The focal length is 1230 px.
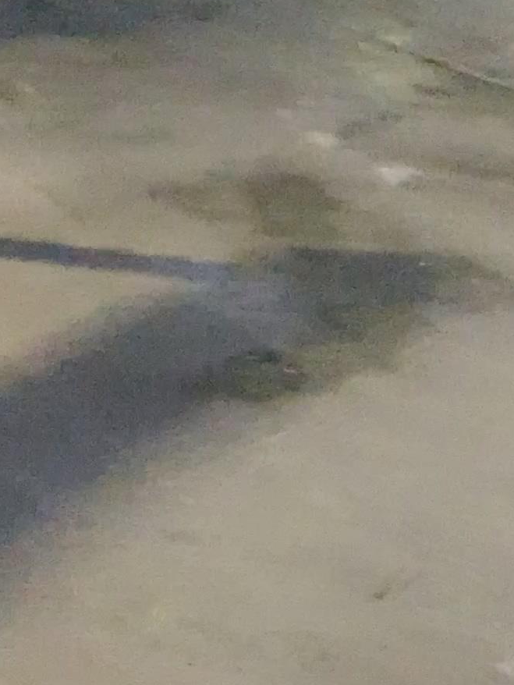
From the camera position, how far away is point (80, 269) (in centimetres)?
310

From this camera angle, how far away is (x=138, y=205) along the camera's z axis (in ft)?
11.4

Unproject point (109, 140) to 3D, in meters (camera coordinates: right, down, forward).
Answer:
(-0.46, -0.62, 3.91)

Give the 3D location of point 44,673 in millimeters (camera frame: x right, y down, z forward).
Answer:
(-325, 506, 1861)

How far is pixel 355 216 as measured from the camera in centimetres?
353

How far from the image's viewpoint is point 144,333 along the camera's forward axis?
112 inches

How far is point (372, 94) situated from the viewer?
4511mm

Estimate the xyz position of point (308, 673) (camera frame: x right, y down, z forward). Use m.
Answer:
(0.08, 0.51, 1.88)

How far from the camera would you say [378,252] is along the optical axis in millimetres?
3331

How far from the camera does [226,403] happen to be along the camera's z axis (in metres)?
2.58

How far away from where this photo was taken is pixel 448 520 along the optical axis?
225 centimetres

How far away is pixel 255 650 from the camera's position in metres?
1.92
